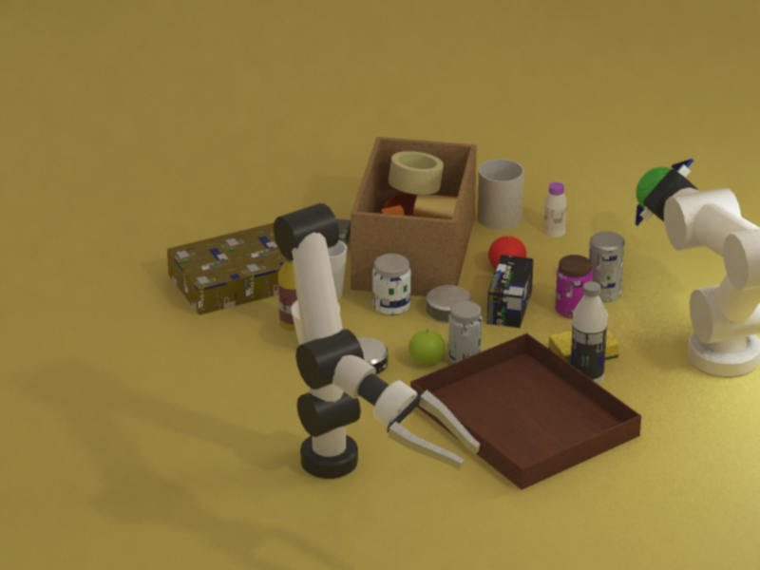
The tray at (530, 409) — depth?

14.0 feet

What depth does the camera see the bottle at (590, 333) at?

14.0 feet

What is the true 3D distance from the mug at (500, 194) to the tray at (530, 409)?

2.0 feet

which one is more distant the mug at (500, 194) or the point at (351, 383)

The mug at (500, 194)

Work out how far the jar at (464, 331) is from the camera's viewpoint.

14.2 feet

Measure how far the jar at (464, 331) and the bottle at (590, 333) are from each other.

0.8 feet

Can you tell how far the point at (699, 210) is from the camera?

14.3 feet

